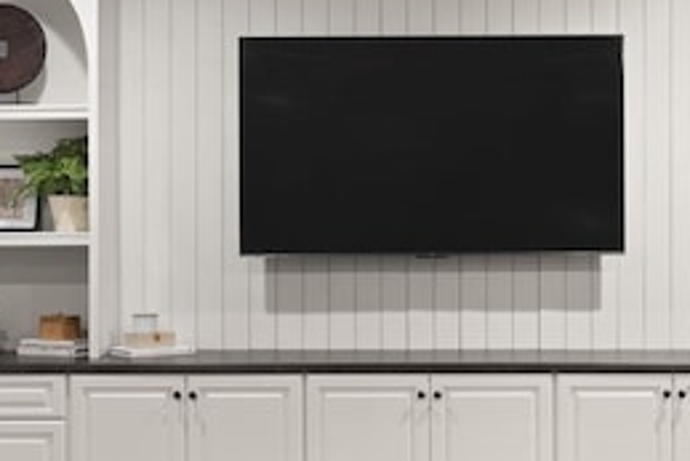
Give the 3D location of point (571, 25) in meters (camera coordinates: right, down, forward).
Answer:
(0.96, -0.87, 5.17)

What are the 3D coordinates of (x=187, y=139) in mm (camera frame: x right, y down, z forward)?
(-660, -383, 5309)

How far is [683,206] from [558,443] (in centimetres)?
120

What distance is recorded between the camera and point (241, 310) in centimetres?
530

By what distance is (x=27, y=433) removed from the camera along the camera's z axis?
481cm

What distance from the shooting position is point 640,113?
16.9ft

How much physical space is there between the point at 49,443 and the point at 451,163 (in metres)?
1.92

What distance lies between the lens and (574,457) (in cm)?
466

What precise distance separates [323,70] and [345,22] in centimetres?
26

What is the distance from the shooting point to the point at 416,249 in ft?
16.7

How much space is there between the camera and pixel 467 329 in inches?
205

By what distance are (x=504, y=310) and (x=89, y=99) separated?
192 centimetres

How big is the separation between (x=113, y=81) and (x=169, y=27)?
0.33m

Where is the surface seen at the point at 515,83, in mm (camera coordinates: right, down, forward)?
(705, -604, 5071)

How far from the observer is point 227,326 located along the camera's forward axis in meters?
5.31

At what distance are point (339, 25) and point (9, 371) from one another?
6.34ft

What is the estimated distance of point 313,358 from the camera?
193 inches

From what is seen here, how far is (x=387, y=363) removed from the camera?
186 inches
